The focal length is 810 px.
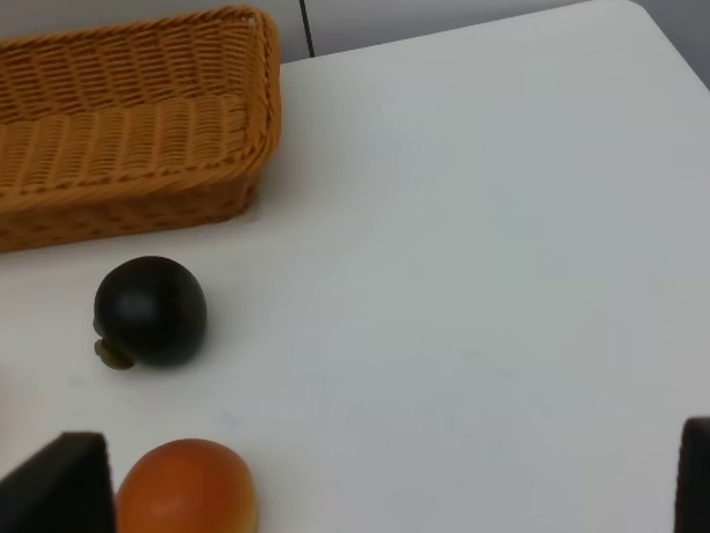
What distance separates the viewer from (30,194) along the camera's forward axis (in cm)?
49.1

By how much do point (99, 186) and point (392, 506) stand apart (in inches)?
9.91

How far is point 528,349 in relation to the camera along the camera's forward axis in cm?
44.4

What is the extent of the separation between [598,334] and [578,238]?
0.235ft

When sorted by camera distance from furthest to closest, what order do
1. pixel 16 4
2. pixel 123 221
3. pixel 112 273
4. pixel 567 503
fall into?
pixel 16 4 → pixel 123 221 → pixel 112 273 → pixel 567 503

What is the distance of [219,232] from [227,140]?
0.088m

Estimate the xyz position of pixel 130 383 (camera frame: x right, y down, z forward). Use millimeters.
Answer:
(-127, 66, 465)

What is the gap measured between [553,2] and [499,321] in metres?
0.318

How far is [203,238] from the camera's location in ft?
1.751

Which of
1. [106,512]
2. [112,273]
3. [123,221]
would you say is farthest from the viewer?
[123,221]

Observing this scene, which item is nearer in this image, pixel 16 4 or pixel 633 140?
pixel 633 140

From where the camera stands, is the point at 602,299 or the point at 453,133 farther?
the point at 453,133

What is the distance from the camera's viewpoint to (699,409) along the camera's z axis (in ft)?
1.338

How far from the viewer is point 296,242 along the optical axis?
20.47 inches

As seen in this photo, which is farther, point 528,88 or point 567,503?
point 528,88

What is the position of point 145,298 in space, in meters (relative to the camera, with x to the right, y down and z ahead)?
(-0.112, 0.017, 0.440)

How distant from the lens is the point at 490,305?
0.467 meters

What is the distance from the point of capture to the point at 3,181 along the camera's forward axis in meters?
0.592

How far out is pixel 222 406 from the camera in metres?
0.446

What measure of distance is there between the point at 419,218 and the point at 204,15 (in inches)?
8.62

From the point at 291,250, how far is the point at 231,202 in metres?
0.050

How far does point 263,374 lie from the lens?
1.499 ft

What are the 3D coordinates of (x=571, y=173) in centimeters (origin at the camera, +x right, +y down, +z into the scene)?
(14.1, -6.0, 52.9)
